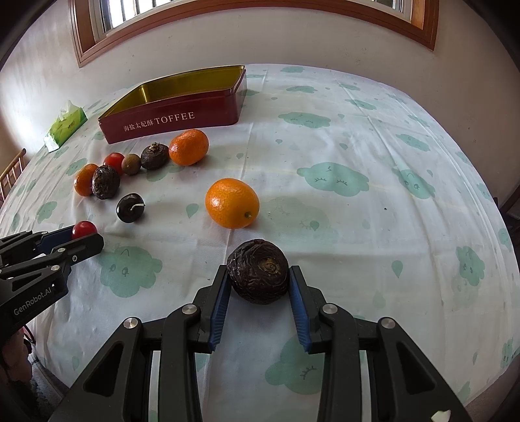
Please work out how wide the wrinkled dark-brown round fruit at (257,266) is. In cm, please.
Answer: 3.4 centimetres.
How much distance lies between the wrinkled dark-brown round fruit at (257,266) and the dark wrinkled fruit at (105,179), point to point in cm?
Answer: 18.2 centimetres.
